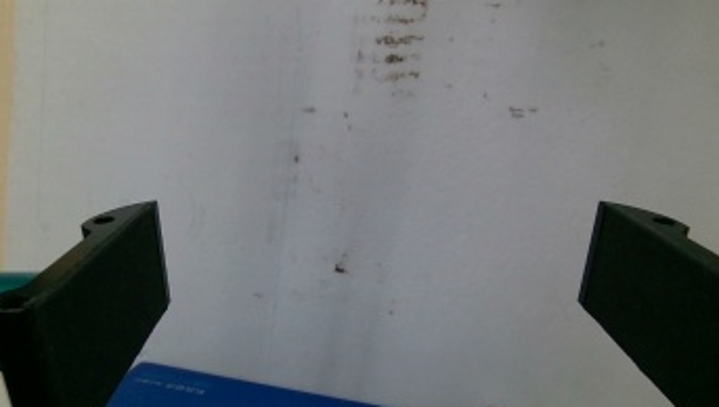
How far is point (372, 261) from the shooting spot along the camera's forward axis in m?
0.290

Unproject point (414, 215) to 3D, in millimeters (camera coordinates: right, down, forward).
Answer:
(34, 7, 287)

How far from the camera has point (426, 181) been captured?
0.935 ft

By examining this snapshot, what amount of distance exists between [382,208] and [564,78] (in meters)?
0.132

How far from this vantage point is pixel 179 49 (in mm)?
293

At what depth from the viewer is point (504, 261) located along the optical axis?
0.284 m

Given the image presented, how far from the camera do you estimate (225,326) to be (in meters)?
0.301

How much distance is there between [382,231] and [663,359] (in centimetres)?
21.0

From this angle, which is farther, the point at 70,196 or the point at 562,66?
the point at 70,196

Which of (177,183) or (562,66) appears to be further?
(177,183)

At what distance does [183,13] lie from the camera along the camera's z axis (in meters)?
0.292

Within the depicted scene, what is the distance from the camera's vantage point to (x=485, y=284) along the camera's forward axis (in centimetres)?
28.6

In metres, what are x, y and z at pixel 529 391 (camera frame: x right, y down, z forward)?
(0.105, 0.117, 0.287)

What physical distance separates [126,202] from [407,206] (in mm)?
190

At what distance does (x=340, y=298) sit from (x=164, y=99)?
0.176 m

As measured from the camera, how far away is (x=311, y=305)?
0.295m

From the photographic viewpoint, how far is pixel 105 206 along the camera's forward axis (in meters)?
0.305

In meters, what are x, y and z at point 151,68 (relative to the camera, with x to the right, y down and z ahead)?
(-0.138, -0.090, 0.296)

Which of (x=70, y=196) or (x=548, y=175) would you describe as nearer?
(x=548, y=175)

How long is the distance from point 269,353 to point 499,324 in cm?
15.0

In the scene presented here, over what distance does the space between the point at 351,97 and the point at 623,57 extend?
0.160 meters
